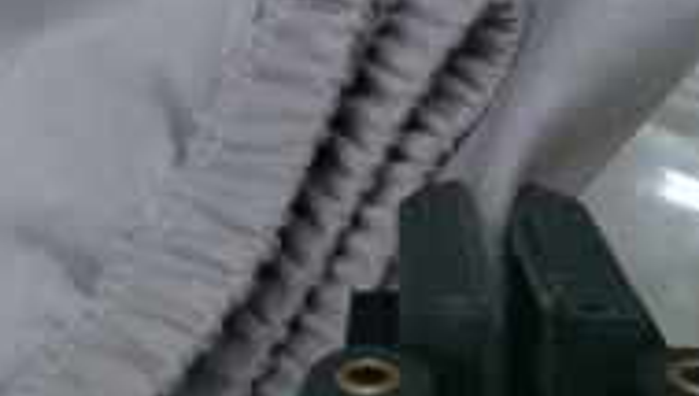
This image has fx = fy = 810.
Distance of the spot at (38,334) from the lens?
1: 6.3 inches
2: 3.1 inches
1
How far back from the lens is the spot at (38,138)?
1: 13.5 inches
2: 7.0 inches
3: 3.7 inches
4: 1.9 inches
2
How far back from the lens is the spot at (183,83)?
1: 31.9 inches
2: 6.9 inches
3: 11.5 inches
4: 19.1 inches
2
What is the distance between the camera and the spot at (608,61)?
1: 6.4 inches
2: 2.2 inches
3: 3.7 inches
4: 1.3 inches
3
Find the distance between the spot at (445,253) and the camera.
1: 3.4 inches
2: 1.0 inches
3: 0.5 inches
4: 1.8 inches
1
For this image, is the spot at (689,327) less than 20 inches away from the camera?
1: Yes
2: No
1
